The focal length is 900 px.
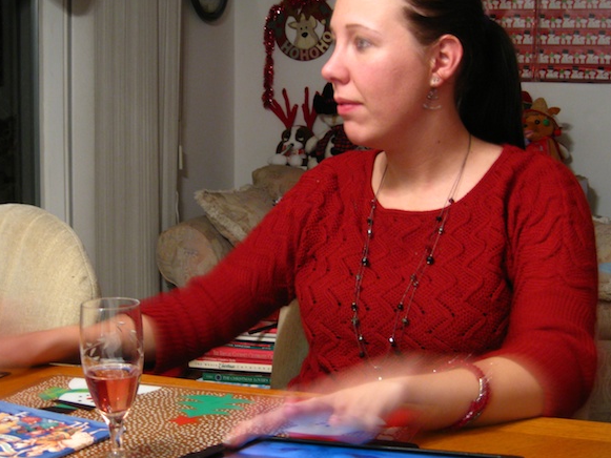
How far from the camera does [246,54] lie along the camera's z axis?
14.4 ft

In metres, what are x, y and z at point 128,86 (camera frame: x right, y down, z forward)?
(-0.66, -0.53, 3.41)

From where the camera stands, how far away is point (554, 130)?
3.72 metres

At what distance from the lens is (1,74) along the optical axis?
120 inches

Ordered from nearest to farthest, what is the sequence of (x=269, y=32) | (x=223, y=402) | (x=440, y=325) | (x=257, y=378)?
(x=223, y=402) → (x=440, y=325) → (x=257, y=378) → (x=269, y=32)

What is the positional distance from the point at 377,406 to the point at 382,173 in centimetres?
71

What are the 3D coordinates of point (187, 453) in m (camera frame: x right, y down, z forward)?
(-0.11, 0.21, 0.86)

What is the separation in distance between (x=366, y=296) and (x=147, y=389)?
371mm

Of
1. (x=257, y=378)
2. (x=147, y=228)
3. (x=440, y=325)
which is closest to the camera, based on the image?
(x=440, y=325)

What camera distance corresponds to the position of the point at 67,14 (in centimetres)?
317

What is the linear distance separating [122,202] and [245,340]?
78 centimetres

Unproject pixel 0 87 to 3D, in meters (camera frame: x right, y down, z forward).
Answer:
(-1.01, -0.47, 3.05)

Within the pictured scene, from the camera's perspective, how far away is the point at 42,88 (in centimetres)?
319

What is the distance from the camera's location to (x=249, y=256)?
1.45m

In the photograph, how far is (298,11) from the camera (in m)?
4.28

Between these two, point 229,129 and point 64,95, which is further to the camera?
point 229,129

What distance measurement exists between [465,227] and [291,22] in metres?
3.12

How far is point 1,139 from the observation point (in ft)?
10.1

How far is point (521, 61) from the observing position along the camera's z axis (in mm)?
3930

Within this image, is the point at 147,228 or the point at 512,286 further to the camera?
the point at 147,228

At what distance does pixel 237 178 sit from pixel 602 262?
202cm

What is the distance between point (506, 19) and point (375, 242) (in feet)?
9.42

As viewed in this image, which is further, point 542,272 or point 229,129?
point 229,129
